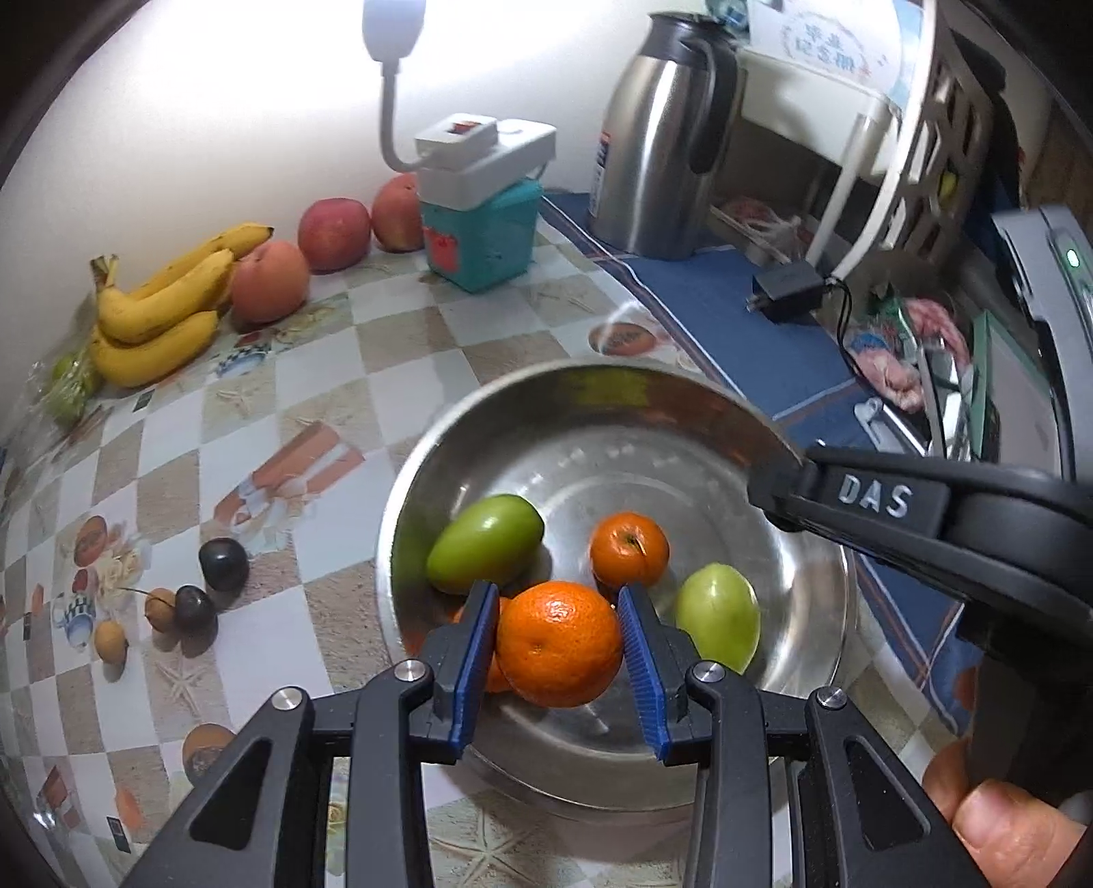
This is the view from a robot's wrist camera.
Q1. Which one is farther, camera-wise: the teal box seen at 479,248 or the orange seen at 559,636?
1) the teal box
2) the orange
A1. 1

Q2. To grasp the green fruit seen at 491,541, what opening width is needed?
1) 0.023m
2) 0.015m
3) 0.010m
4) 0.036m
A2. 4

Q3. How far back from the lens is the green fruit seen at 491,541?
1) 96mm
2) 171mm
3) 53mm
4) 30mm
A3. 2

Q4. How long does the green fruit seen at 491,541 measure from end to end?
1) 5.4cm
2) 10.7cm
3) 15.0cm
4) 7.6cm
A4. 1

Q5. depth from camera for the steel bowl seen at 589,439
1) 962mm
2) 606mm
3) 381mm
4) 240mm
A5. 4

